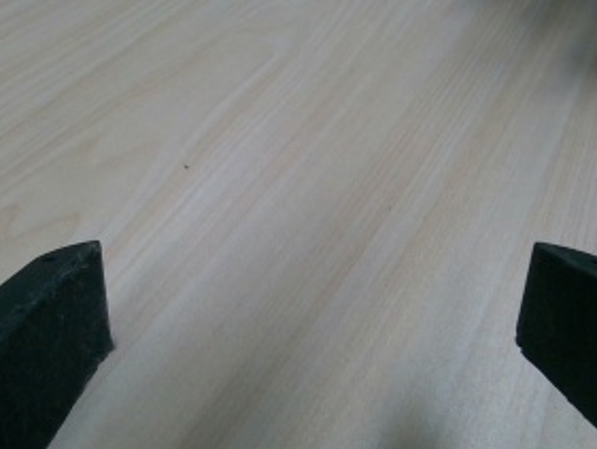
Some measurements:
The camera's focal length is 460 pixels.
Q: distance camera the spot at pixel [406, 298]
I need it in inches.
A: 6 inches
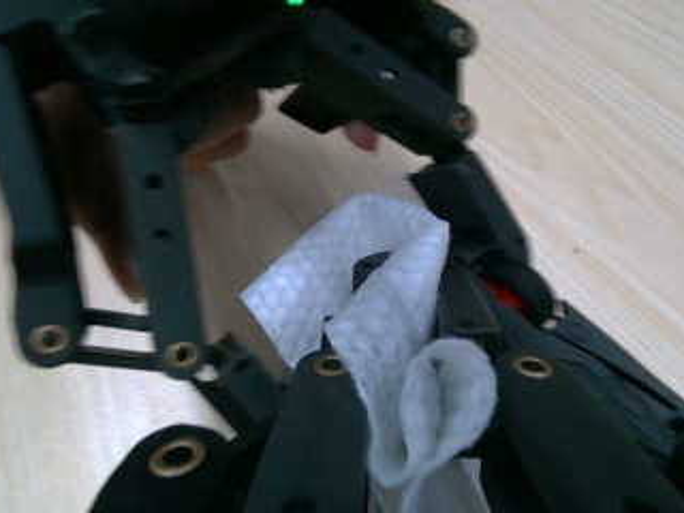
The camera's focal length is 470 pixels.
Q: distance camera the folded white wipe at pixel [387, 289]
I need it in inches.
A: 3 inches
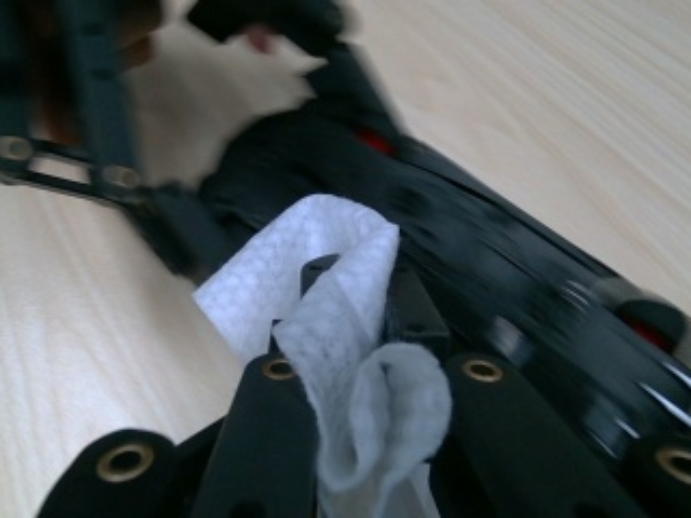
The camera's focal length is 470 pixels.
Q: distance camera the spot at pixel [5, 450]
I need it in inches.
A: 5 inches
